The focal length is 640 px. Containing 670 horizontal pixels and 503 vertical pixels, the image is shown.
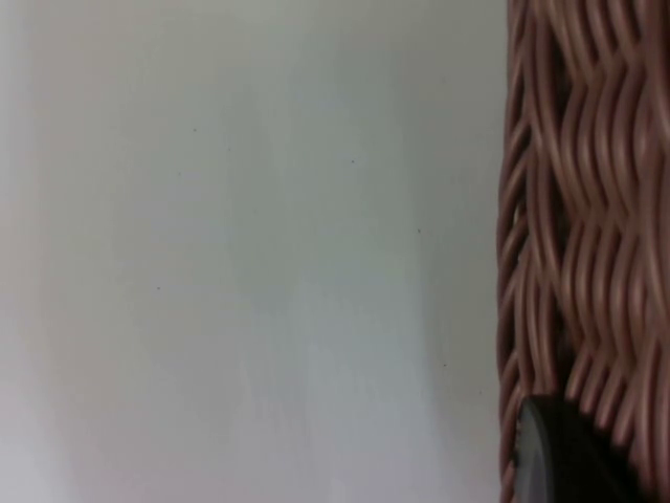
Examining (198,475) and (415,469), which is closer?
(198,475)

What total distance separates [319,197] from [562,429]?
15.3cm

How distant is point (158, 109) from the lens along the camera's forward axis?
0.768ft

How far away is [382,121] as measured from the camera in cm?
26.5

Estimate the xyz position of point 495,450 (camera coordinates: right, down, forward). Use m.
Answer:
(0.070, 0.083, 0.287)

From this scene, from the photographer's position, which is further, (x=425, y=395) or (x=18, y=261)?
(x=425, y=395)

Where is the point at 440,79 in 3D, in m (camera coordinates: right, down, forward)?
(0.043, -0.079, 0.276)

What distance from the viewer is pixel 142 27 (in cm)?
23.2

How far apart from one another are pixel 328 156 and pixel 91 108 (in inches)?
3.48

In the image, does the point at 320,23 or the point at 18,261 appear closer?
the point at 18,261

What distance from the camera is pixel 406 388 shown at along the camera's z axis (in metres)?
0.269

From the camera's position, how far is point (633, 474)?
110 mm

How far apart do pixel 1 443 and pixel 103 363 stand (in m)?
0.040

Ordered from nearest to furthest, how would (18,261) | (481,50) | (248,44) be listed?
(18,261), (248,44), (481,50)

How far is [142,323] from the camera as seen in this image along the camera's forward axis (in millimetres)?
230

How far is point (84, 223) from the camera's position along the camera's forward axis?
8.80 inches

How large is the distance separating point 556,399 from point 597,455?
0.068 ft

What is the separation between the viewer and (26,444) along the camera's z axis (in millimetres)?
215

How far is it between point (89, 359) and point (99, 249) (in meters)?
0.038

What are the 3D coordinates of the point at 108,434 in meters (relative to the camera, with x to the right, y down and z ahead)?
(-0.080, 0.060, 0.225)

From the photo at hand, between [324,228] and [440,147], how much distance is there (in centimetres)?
6.4

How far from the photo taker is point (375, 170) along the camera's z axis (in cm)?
26.4

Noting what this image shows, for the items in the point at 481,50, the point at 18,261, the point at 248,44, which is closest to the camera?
the point at 18,261
